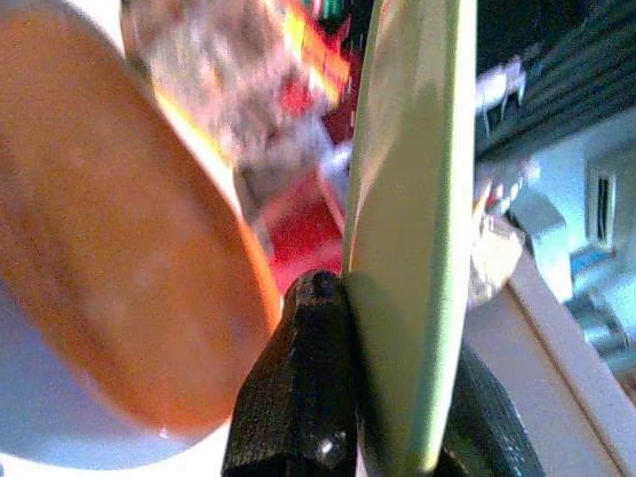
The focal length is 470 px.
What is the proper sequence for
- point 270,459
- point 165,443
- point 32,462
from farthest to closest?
1. point 165,443
2. point 32,462
3. point 270,459

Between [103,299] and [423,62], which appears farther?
[103,299]

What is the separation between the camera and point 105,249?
0.199 meters

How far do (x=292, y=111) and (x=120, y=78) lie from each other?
0.149 m

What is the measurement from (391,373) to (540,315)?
0.511 metres

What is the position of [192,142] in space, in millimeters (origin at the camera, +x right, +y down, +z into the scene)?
(-102, -78, 381)

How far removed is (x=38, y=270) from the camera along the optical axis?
0.149 metres

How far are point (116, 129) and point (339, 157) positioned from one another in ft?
0.745

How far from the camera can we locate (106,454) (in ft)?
0.497

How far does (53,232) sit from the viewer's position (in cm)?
16.7

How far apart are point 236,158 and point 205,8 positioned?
13.4 centimetres

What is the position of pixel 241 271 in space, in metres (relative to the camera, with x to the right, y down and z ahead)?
(-0.051, 0.022, 0.310)

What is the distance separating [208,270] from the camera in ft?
0.905

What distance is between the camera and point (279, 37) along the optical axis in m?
0.342

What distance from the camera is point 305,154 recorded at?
1.424ft

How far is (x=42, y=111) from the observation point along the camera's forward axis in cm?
19.1

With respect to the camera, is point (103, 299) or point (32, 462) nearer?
point (32, 462)
